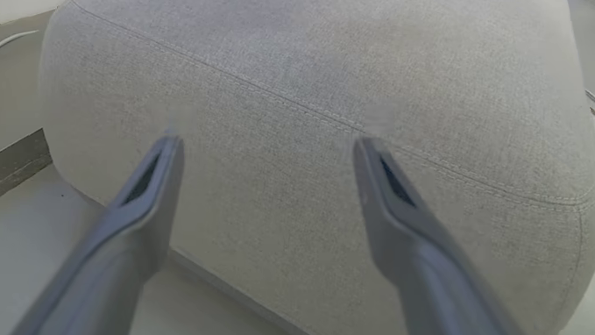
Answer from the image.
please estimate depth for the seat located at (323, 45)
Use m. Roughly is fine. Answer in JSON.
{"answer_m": 0.36}
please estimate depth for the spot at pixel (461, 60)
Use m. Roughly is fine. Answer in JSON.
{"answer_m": 0.38}
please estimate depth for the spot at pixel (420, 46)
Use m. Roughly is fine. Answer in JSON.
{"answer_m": 0.39}
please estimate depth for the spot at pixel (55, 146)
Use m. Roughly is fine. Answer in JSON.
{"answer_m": 0.46}
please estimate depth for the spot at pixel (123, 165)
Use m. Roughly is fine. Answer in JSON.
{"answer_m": 0.41}
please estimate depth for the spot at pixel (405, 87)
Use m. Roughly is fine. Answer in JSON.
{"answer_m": 0.34}
